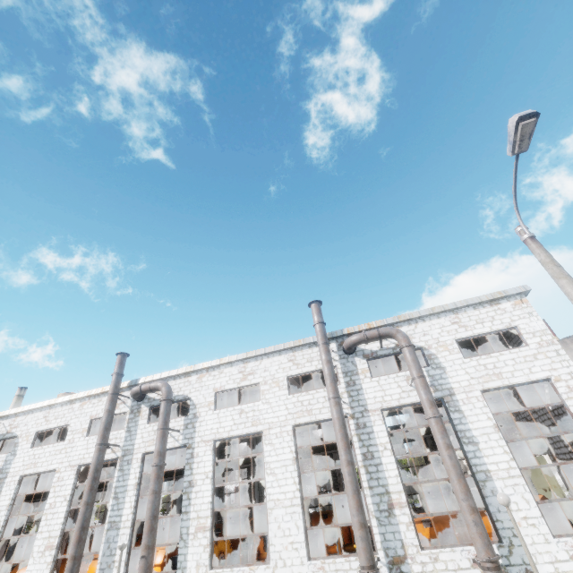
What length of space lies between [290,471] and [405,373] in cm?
729

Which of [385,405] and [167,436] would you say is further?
[167,436]

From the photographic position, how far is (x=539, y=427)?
1609 cm

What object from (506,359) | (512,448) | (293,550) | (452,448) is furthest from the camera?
(512,448)

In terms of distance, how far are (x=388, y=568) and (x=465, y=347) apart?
50.0 ft

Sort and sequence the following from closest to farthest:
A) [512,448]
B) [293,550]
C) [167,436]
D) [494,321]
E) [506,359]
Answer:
[293,550], [506,359], [494,321], [167,436], [512,448]

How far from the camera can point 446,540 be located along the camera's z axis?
12.7 metres

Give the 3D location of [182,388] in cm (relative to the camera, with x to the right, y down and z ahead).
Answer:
(-649, 632, 1783)

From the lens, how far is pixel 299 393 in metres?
15.4

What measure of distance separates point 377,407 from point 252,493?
74.4ft

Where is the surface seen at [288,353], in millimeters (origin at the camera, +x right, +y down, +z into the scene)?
(132, 3932, 16891)

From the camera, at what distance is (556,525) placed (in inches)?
466

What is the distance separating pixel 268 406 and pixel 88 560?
14.6 metres

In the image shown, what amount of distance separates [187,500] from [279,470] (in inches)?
197

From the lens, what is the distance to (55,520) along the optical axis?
623 inches

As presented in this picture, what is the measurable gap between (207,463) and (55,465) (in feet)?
34.7

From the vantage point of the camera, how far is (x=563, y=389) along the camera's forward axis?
39.8ft

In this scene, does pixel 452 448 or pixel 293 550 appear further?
pixel 293 550

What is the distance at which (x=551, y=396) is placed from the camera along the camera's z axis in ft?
46.5

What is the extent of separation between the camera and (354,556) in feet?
37.7

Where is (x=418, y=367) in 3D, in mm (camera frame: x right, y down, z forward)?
(6079, 3730, 13188)

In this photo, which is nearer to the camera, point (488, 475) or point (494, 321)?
point (488, 475)

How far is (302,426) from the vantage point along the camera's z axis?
1527 centimetres
